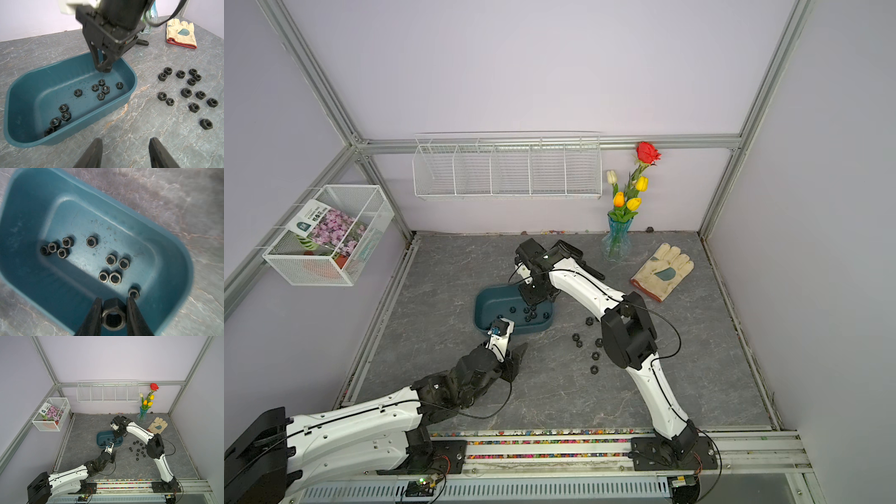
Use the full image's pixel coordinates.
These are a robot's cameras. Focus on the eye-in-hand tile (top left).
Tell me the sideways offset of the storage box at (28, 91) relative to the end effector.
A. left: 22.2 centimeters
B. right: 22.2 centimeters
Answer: A
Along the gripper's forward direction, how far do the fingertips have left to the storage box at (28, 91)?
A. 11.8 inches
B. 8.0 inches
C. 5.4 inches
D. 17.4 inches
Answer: C
